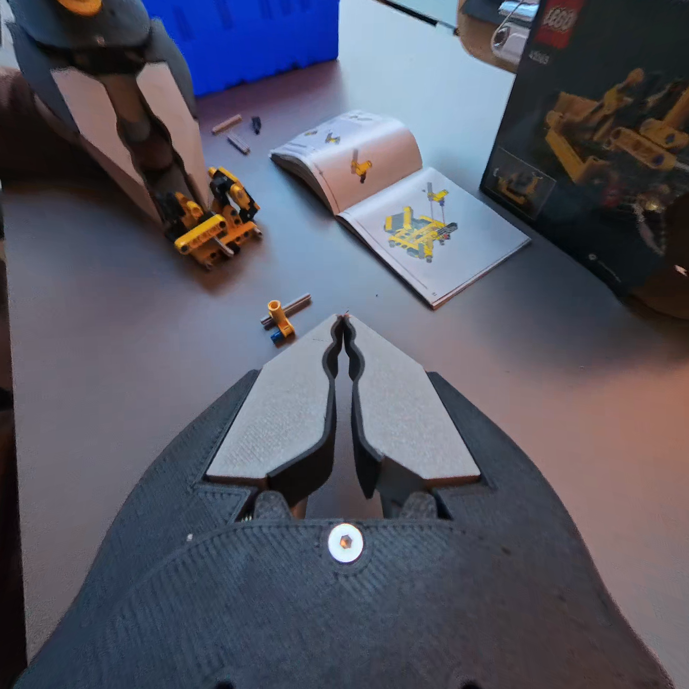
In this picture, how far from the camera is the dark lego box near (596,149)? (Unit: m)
0.167 m

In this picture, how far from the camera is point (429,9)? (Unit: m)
0.450 m

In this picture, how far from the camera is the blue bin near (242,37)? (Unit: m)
0.332 m

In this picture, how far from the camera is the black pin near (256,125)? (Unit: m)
0.315 m

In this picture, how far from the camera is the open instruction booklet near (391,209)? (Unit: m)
0.240 m

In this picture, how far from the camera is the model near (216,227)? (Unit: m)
0.209 m

